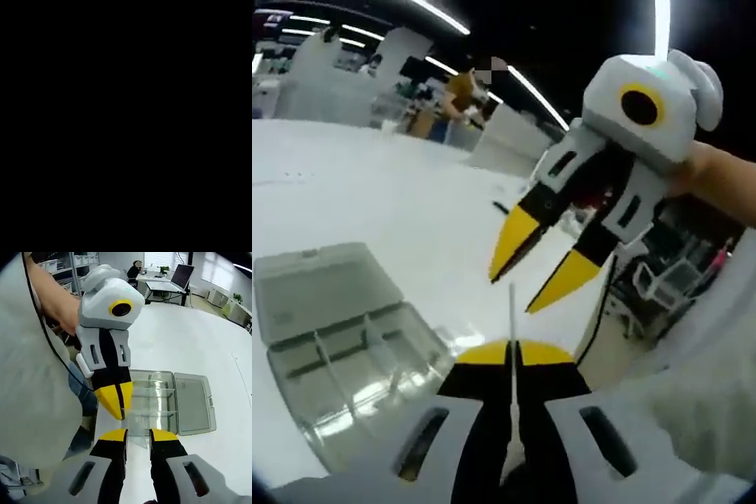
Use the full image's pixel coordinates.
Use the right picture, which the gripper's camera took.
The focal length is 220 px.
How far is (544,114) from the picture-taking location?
3.98m

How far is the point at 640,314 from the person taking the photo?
262.3 centimetres

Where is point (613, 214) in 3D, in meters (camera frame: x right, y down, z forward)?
(0.066, -0.022, 0.122)

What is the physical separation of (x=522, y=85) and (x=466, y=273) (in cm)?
451.0

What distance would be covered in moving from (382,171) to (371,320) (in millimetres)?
494

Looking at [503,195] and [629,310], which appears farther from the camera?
[629,310]

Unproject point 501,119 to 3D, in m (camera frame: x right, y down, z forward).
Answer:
(-0.017, -0.704, 1.051)

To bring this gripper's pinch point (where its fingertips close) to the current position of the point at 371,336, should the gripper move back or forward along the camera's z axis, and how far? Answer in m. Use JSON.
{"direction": "forward", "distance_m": 0.043}

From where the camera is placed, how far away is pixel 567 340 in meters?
0.36

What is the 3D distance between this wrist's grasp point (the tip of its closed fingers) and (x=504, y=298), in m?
0.25

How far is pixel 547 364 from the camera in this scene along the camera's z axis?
84 millimetres

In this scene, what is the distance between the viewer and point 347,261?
23.7cm

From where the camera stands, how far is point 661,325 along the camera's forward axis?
2.43 meters

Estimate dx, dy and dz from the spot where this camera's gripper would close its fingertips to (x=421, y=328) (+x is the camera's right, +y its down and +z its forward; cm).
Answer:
(-8.2, 2.9, 7.6)

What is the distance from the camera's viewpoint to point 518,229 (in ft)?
0.45

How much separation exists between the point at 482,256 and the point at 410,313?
10.01 inches

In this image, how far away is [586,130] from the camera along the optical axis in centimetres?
13.6

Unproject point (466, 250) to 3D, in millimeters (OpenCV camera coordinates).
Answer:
(-74, -3, 439)

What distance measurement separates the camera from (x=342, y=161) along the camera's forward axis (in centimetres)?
45.1

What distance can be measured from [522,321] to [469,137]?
1.42 metres

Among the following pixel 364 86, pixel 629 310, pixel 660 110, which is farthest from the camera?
pixel 629 310

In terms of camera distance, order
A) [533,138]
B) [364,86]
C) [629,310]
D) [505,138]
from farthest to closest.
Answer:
[629,310], [533,138], [505,138], [364,86]

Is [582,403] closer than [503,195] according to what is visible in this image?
Yes

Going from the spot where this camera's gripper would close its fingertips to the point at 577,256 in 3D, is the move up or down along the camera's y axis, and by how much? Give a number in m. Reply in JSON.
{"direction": "up", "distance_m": 0.044}

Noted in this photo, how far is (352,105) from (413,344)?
45.86 inches

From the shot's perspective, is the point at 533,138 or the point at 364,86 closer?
the point at 364,86

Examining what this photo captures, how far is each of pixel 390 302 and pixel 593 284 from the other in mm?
582
